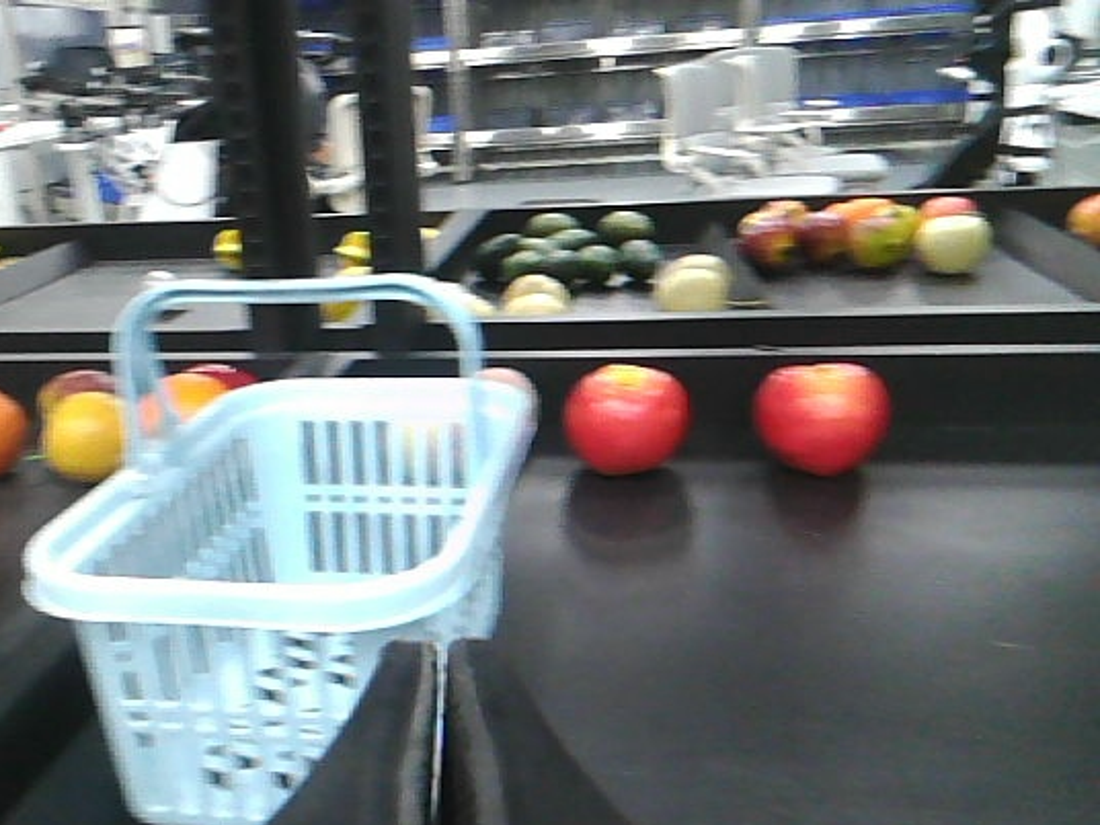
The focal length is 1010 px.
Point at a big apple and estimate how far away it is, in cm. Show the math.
Location: (823, 411)
Endpoints: (821, 364), (821, 475)
Span in the image = 475 − 364 = 111 px
Actual span ≈ 8.9 cm
Depth = focal length × actual span ÷ span in the image = 1010 × 8.9 ÷ 111 = 81.0 cm
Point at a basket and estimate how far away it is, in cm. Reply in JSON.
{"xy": [308, 524], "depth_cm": 67.9}
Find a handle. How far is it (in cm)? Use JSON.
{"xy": [136, 358], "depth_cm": 51.1}
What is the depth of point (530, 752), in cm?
9.0
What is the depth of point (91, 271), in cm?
182.2
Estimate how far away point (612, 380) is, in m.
0.839
